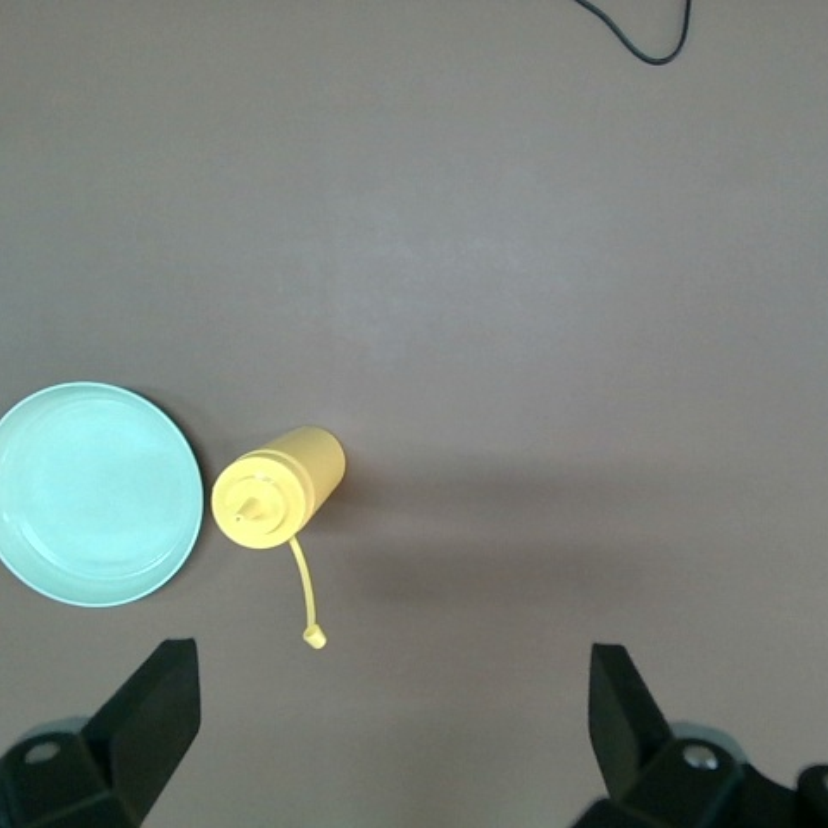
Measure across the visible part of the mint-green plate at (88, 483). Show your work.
Physical size ~ 19.7 cm
Opposite edges: (89, 383), (89, 606)
Size in pixels = 606 - 383 = 223 px
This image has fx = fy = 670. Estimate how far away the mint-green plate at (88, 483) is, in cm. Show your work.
Distance from the camera = focal length * physical size / size in pixels = 670 * 19.7 / 223 = 59.2 cm
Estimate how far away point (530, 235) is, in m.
0.576
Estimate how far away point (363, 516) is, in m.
0.598
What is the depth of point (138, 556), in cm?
59.6
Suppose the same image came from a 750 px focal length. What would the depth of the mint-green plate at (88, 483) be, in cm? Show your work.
Distance from the camera = focal length * physical size / size in pixels = 750 * 19.7 / 223 = 66.3 cm
